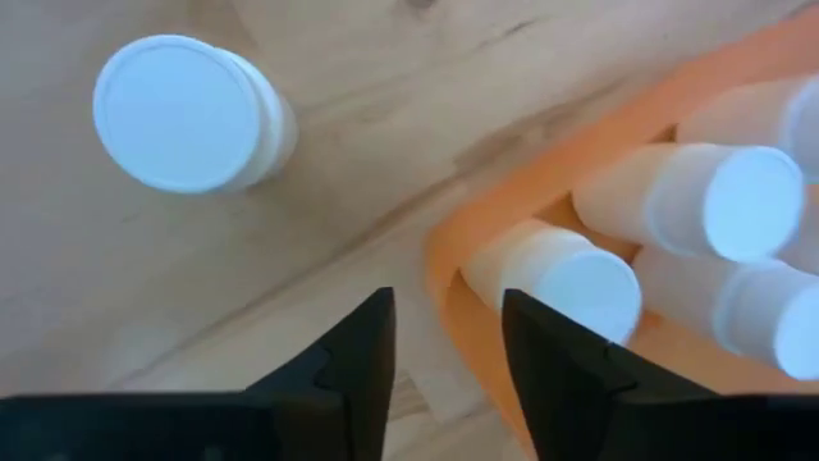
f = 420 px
What's the left-right and up-down distance between where the gripper is pointing and the round cap at (x=177, y=117)?
A. left: 2.5 inches; down: 1.9 inches
B. right: 2.5 inches; up: 1.9 inches
C. right: 2.5 inches; down: 1.9 inches
D. left: 2.5 inches; up: 1.9 inches
D

If the end effector travels 2 inches straight along where it's pointed, does it stop short of the orange basket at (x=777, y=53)?
A. Yes
B. No
A

please estimate depth for the round cap at (x=177, y=117)
A. 3.7 inches
B. 2.2 inches
A

What direction, left or right, puts the gripper in line with the orange basket?
A. left
B. right
B

